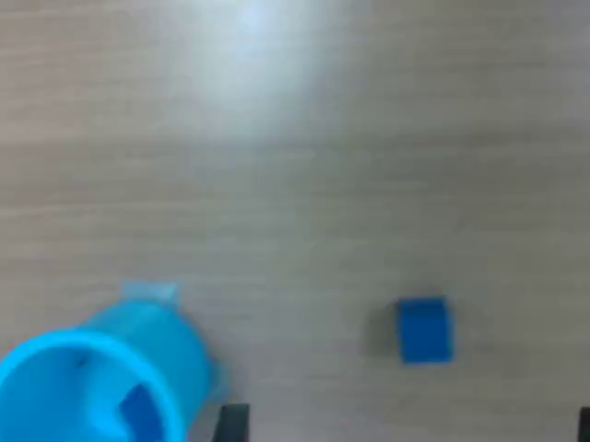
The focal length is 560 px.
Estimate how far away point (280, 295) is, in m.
0.32
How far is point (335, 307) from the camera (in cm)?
31.6
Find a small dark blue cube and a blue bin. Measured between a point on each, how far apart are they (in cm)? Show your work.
Small dark blue cube: pixel (425, 321), depth: about 28.4 cm
Blue bin: pixel (127, 377), depth: about 33.3 cm
Difference in the image plane: about 16.8 cm
Depth difference = 33.3 - 28.4 = 4.9 cm
Distance = sqrt(difference in the image plane^2 + depth difference^2) = sqrt(16.8^2 + 4.9^2) = 17.5 cm
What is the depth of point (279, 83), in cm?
29.9
